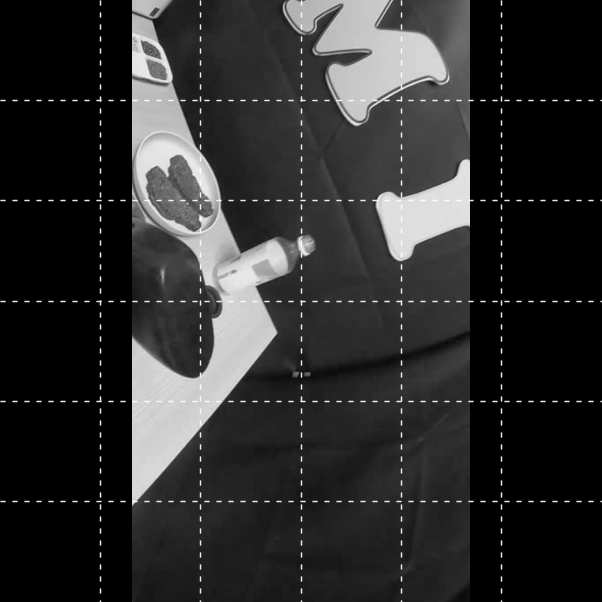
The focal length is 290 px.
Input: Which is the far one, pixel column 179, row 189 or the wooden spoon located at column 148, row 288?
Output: Pixel column 179, row 189
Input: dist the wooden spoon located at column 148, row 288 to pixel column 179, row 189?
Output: 18.2 inches
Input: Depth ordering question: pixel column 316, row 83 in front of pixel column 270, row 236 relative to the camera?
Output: Yes
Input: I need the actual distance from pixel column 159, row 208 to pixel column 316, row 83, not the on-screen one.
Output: 18.2 inches
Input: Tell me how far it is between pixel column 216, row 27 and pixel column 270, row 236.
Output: 23.2 inches
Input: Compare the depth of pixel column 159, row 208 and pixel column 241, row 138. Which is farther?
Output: Pixel column 241, row 138
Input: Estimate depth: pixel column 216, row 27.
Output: 17.2 inches
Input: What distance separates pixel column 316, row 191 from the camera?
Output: 24.7 inches
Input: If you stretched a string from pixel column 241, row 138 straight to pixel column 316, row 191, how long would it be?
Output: 9.8 inches
